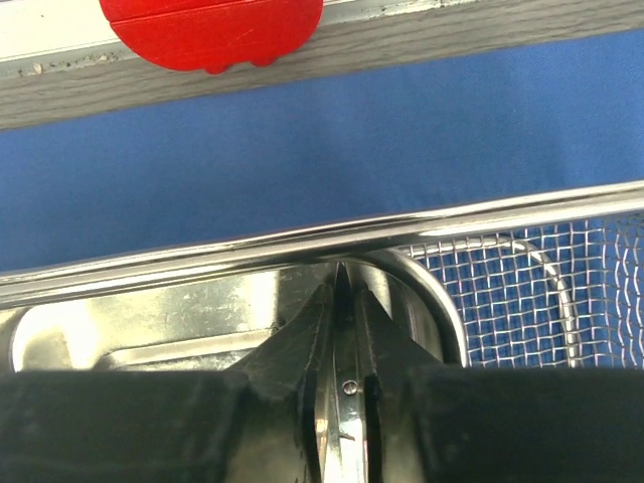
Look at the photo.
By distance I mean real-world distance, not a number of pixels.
I want to know how far the spot at pixel [289, 234] is from the spot at pixel [535, 268]. -> 101 mm
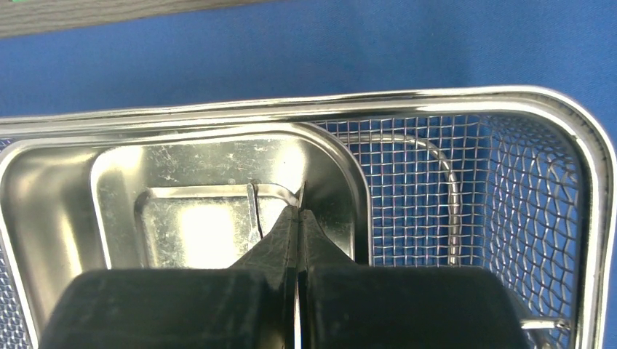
I want to know how far the spot at pixel [408, 326] is from the spot at pixel [252, 232]. -> 142 mm
